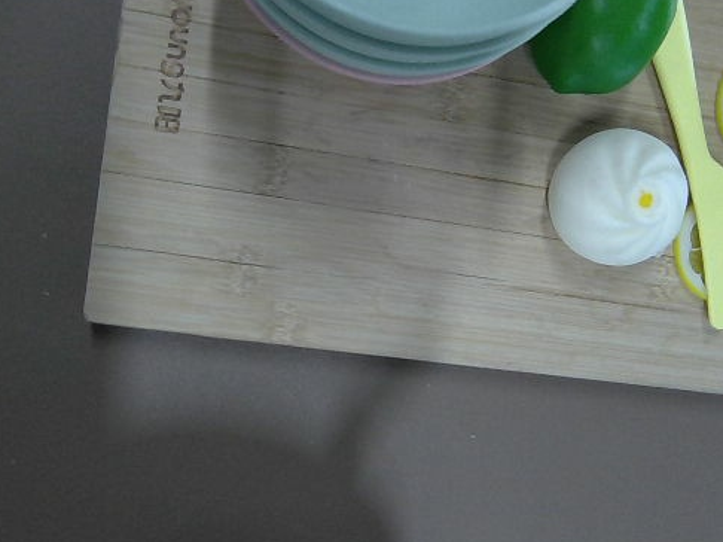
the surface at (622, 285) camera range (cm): 32
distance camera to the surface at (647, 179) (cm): 28
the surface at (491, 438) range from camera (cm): 34
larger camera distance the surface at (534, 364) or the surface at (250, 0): surface at (534, 364)
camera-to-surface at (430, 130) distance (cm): 30
